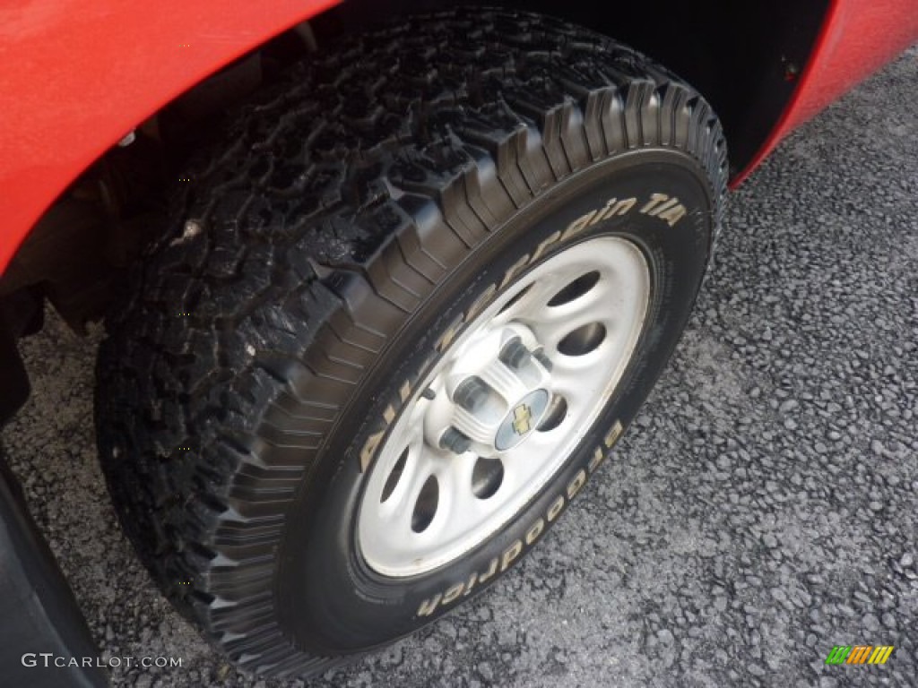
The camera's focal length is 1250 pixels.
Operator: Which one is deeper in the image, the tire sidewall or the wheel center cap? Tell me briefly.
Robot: The farther one is the wheel center cap.
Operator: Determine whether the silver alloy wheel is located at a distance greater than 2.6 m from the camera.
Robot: nope
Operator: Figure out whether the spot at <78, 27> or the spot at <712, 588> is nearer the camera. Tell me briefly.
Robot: That's the spot at <78, 27>.
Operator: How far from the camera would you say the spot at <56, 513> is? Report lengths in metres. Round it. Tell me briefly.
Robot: Around 1.5 m.
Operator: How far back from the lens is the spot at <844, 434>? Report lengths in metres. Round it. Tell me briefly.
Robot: 1.7 m from the camera.
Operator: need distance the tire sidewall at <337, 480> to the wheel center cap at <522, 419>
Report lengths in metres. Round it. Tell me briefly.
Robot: Just about 0.3 m.
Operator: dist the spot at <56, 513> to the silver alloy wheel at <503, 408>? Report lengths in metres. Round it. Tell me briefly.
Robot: That's roughly 0.6 m.
